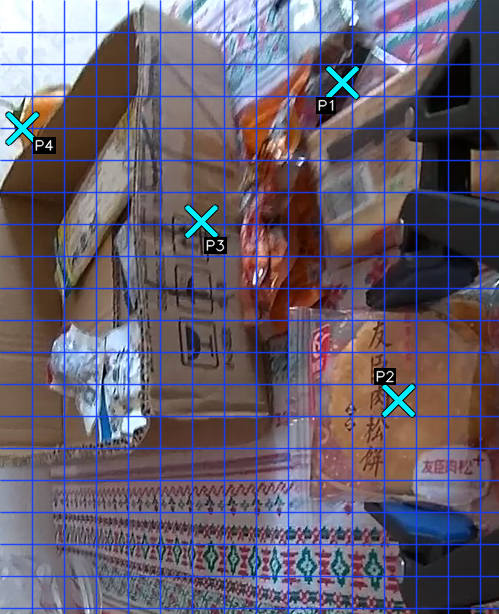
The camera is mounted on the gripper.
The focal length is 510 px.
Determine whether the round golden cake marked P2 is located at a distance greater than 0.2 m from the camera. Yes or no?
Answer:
no
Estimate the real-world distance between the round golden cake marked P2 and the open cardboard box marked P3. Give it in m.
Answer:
0.138 m
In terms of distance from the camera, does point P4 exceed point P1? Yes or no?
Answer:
yes
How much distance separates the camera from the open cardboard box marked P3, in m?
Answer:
0.235 m
